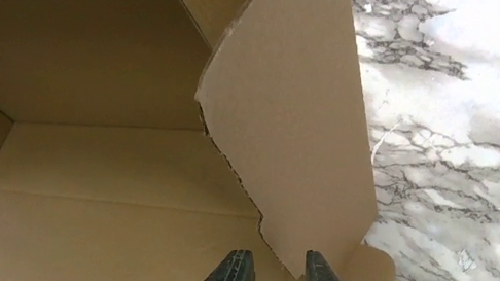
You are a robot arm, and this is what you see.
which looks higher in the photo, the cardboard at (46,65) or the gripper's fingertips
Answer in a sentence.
In the photo, the cardboard at (46,65) appears higher than the gripper's fingertips.
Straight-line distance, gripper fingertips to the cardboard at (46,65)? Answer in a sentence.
The straight-line distance between the gripper tips and the cardboard is 206 millimetres.
